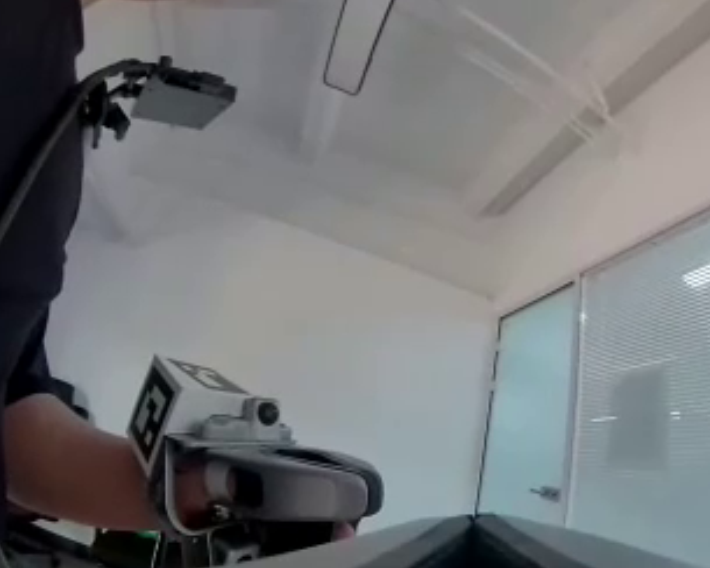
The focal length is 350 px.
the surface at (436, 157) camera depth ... 260.4 centimetres
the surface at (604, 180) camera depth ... 175.5 centimetres
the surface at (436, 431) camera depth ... 208.5 centimetres
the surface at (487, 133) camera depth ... 230.3 centimetres
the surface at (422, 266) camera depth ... 252.9 centimetres
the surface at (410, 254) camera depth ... 254.3 centimetres
